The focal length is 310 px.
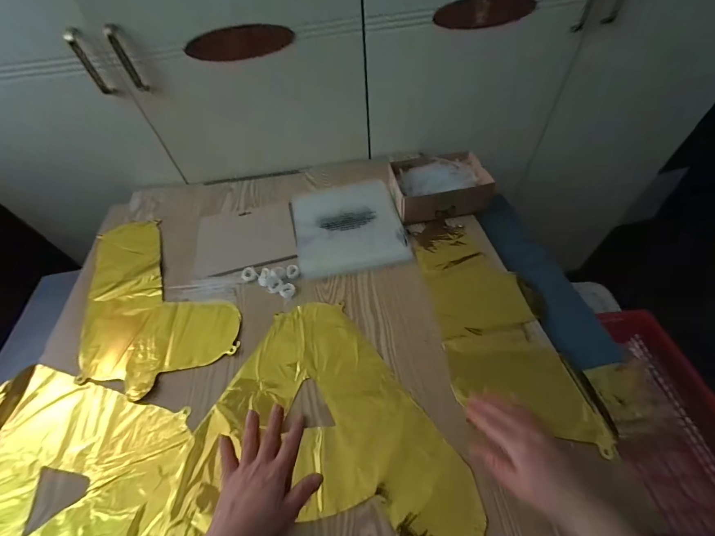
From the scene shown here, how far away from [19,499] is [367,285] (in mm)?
543

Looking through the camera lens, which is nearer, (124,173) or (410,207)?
(410,207)

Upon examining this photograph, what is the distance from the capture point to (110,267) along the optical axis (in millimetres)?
599

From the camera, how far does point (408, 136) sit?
0.787 meters

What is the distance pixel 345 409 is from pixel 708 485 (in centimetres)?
88.1

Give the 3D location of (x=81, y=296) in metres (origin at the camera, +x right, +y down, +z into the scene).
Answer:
(-0.522, 0.055, 0.583)

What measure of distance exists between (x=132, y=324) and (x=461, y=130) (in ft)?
2.760

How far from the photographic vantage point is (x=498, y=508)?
350mm

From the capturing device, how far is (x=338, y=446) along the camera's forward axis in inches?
15.62

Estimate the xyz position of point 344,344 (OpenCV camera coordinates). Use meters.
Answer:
(-0.021, 0.120, 0.483)

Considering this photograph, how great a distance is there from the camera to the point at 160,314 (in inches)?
21.53

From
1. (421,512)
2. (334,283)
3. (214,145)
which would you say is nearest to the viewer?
(421,512)

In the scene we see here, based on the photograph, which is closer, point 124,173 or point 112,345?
point 112,345

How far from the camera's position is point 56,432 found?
440 mm

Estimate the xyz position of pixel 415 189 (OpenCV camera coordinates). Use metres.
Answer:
(0.120, -0.161, 0.634)

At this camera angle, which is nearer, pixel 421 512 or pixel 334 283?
pixel 421 512

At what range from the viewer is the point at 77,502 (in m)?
0.382

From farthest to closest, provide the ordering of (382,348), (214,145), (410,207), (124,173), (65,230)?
(124,173), (65,230), (214,145), (410,207), (382,348)

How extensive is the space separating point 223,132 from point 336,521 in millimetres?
915

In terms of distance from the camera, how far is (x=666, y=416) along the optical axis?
72.9 centimetres

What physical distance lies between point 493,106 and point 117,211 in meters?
0.929

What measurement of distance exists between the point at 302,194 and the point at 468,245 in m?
0.381

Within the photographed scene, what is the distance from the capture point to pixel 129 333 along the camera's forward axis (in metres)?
0.524
